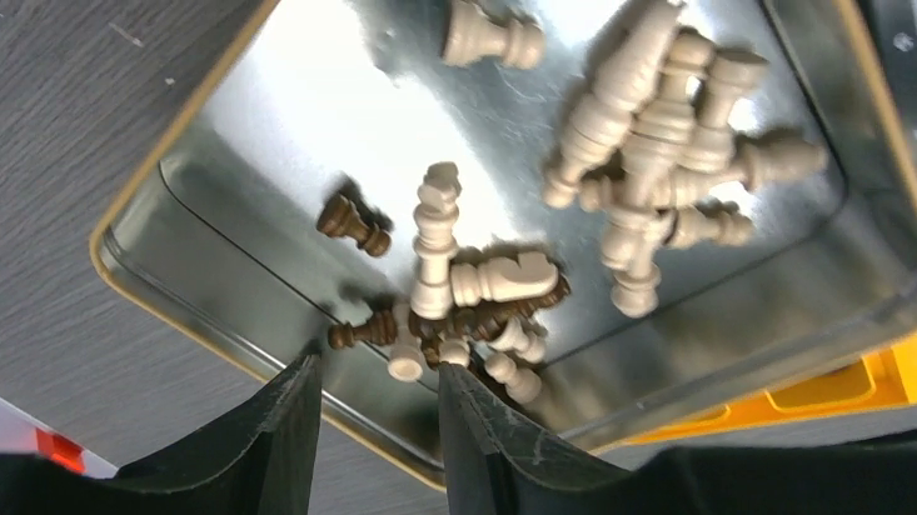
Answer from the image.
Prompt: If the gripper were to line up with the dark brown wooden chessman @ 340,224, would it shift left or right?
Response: left

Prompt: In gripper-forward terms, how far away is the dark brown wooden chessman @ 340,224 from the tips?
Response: 62 millimeters

